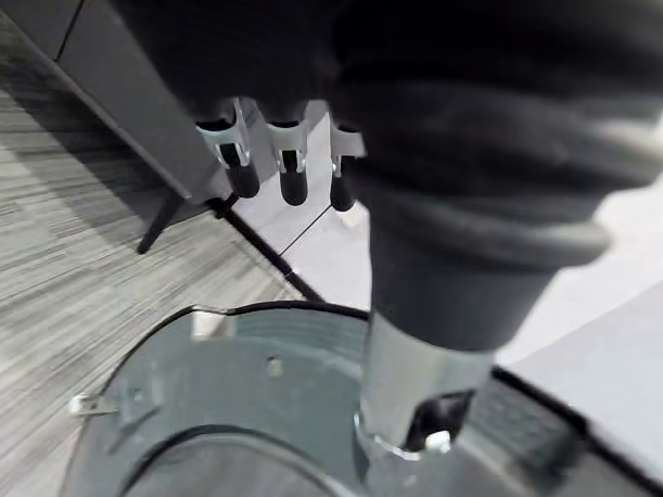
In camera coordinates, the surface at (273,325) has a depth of 14.1cm.
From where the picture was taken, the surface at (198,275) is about 86.8cm away.
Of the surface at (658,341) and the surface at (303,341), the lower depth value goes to the surface at (303,341).
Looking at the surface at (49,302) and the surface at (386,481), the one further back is the surface at (49,302).
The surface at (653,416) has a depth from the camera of 67.0cm.
